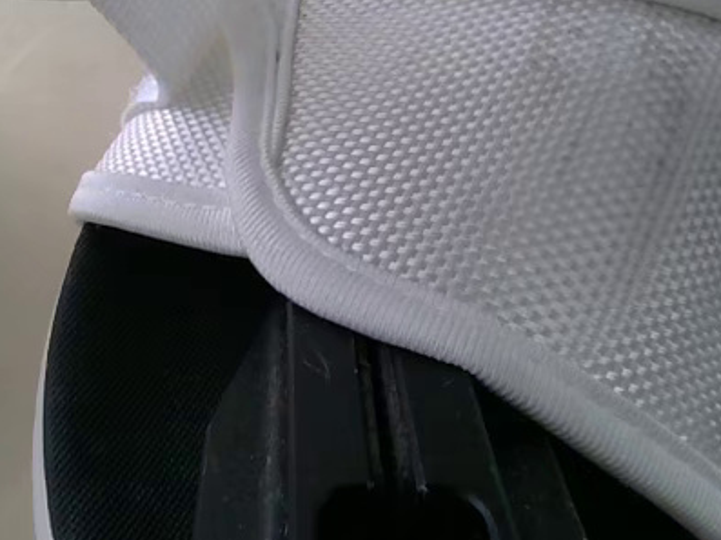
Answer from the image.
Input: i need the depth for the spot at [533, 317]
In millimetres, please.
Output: 74
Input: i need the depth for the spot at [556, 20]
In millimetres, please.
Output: 82
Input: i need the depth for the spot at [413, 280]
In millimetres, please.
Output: 73
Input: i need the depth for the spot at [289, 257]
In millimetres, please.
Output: 74
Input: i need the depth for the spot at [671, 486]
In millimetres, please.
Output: 76
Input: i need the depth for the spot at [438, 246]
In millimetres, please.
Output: 75
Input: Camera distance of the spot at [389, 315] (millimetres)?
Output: 70
